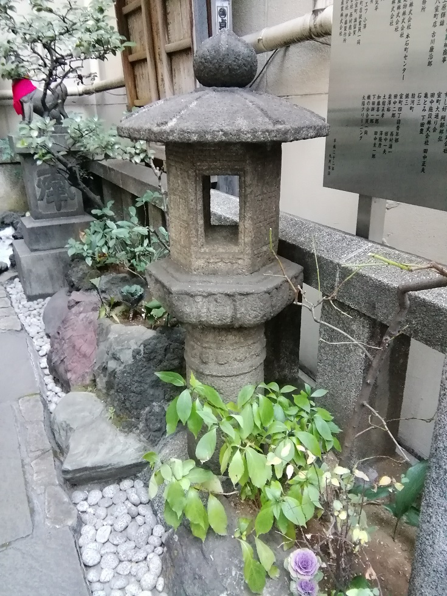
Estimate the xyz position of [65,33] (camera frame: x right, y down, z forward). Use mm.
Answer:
(-1636, -2744, 4492)

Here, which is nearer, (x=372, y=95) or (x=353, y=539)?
(x=353, y=539)

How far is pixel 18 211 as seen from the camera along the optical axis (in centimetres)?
910

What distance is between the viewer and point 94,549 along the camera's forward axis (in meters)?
2.51

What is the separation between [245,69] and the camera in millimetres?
1864

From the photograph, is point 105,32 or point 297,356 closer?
point 297,356

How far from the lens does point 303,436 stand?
75.6 inches

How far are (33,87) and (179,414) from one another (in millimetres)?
5317

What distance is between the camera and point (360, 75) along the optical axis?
2166mm

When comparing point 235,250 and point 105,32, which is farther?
point 105,32

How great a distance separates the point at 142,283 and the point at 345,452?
9.28 feet

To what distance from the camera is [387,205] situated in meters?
2.78

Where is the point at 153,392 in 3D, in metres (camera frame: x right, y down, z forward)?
(-0.51, 0.69, 3.15)

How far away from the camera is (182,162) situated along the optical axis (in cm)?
200

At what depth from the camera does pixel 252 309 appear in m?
2.04

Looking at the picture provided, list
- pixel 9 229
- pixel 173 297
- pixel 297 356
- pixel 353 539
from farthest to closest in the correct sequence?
1. pixel 9 229
2. pixel 297 356
3. pixel 173 297
4. pixel 353 539

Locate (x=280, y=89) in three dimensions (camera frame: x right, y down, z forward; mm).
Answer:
(479, -1746, 3627)

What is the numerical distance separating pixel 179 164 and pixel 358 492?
175 cm

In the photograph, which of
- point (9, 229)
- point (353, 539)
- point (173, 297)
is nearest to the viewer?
point (353, 539)

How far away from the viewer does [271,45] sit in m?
3.32

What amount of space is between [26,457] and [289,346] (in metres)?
1.94

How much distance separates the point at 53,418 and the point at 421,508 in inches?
111

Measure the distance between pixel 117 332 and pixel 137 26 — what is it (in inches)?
148
